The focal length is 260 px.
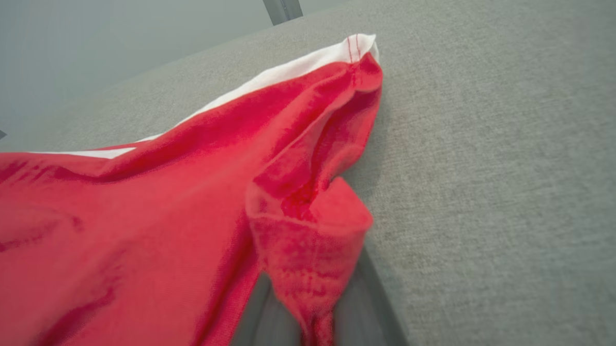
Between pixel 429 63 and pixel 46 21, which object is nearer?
pixel 429 63

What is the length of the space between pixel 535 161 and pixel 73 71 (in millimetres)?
942

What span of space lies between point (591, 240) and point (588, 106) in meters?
0.07

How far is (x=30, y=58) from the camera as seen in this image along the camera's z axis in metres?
0.61

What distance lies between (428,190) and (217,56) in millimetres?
271

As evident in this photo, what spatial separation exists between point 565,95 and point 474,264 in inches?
4.15

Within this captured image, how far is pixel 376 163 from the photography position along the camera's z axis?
13.3cm

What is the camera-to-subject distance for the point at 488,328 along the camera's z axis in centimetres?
8.7

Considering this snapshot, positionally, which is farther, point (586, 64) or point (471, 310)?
point (586, 64)

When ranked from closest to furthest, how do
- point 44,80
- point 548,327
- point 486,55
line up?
point 548,327 → point 486,55 → point 44,80

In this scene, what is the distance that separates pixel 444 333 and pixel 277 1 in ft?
2.15

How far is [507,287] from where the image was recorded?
0.298 feet

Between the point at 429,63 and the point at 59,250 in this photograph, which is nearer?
the point at 59,250

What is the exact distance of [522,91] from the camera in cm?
13.4

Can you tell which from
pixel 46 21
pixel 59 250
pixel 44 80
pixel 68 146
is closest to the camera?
pixel 59 250

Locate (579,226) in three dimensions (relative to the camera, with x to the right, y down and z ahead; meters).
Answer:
(0.104, 0.021, 0.094)

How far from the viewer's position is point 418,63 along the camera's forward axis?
170 mm

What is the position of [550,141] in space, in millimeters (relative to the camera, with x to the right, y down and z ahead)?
(113, -15, 114)

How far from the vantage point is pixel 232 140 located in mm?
143

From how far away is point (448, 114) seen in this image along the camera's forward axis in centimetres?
13.8

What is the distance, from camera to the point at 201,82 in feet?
0.81

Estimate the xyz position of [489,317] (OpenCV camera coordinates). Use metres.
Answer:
(0.064, 0.051, 0.088)

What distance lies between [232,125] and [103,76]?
0.77m
